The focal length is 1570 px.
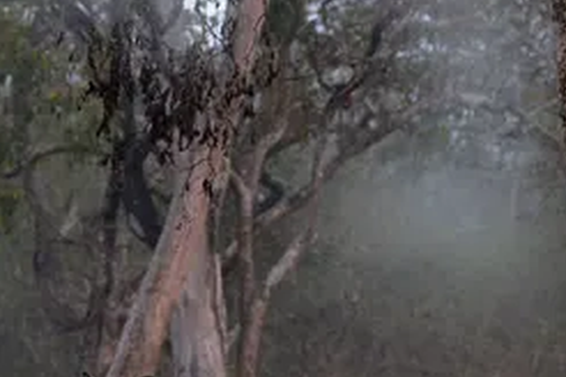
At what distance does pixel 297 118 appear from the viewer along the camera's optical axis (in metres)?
24.4

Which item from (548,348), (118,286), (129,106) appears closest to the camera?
(129,106)

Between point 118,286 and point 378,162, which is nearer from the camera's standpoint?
point 118,286

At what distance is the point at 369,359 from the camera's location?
1243 inches

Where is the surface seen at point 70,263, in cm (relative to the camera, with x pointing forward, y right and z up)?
(3176, -430, -151)

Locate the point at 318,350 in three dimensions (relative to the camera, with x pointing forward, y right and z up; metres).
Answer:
(31.33, 0.71, -3.24)

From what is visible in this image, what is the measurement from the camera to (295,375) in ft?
102

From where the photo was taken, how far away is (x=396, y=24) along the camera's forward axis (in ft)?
78.8

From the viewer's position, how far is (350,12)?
24242 millimetres

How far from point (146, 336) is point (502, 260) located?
59.8 ft

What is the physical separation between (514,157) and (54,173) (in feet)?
30.8

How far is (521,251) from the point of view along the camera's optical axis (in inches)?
1291

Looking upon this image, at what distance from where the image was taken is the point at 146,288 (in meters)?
16.0

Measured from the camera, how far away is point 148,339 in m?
15.7

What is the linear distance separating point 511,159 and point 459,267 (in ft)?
8.24

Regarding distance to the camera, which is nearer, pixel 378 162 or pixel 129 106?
pixel 129 106

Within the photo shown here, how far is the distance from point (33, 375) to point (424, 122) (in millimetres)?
11383

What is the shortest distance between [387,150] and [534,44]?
16.2 ft

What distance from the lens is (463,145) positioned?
2981 centimetres

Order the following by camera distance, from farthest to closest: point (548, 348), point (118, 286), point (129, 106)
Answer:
point (548, 348), point (118, 286), point (129, 106)

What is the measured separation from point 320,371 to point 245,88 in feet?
69.9

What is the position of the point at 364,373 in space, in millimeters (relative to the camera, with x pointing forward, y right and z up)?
(31439, 1640, -3718)

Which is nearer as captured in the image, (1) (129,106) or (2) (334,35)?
(1) (129,106)
